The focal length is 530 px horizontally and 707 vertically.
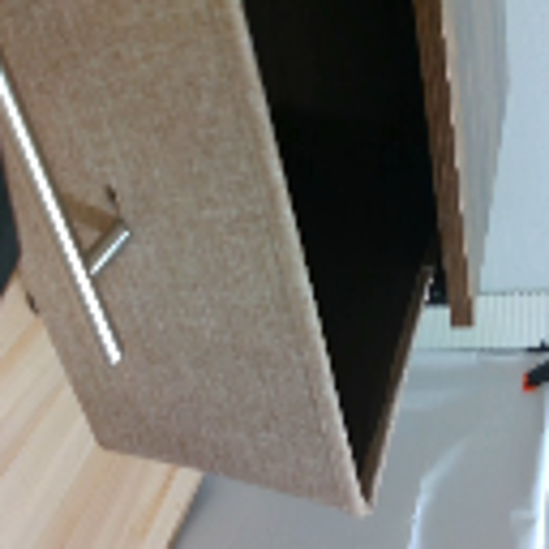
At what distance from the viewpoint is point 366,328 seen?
0.352 m

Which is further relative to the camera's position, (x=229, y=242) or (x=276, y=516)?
(x=276, y=516)

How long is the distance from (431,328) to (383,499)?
0.930ft

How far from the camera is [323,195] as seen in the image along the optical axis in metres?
0.453

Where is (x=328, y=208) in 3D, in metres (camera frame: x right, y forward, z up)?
(0.044, 0.442, 0.041)

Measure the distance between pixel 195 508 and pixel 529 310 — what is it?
1.917 feet

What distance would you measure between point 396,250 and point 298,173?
0.407 feet

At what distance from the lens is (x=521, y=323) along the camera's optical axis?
2.917 ft

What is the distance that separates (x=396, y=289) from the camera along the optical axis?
367mm

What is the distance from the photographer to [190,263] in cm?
24.0

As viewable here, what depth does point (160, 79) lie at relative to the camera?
8.01 inches

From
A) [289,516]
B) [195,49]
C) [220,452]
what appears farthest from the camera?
[289,516]

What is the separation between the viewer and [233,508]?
75.4cm

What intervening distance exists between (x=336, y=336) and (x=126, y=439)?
14.5cm

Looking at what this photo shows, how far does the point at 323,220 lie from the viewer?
0.433 m

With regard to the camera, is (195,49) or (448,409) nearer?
(195,49)

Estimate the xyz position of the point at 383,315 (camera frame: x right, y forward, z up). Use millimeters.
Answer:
(73, 355, -21)

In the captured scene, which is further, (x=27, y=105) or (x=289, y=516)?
(x=289, y=516)

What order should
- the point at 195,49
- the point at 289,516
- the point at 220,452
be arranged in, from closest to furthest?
the point at 195,49, the point at 220,452, the point at 289,516

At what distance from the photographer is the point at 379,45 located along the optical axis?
1.493 ft

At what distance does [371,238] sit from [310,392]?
7.38 inches

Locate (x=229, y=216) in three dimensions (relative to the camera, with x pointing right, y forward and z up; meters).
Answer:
(-0.019, 0.216, 0.017)

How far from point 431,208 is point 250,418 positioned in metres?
0.211
